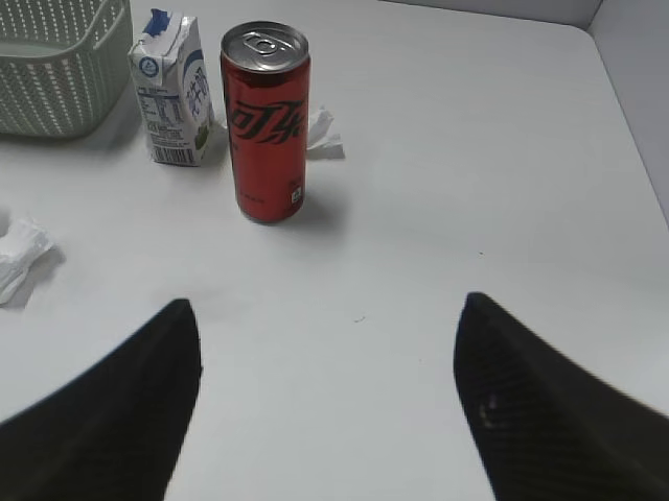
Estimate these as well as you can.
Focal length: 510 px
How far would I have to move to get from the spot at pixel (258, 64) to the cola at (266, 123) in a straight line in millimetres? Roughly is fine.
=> 39
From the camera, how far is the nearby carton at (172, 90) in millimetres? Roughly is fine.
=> 377
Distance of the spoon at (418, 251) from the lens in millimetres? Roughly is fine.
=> no spoon in this image
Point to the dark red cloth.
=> no dark red cloth visible
